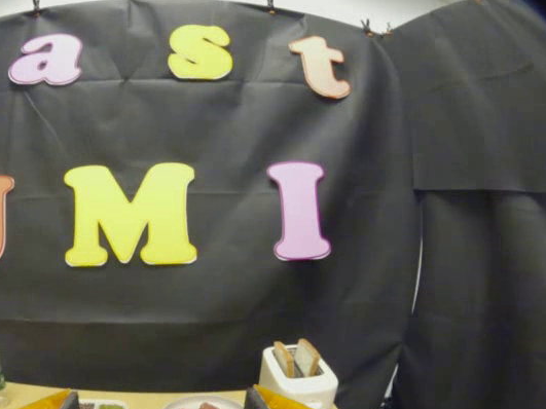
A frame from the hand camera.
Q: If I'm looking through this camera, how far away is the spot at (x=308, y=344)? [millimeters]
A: ~652 millimeters
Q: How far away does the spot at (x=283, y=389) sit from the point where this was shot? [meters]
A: ~0.509 meters
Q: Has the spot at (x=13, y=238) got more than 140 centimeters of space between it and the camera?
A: no
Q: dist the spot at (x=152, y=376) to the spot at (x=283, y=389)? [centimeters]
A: ~43.7 centimeters
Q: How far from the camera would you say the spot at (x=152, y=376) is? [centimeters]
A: ~72.9 centimeters
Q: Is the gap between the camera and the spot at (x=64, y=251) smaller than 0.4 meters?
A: no
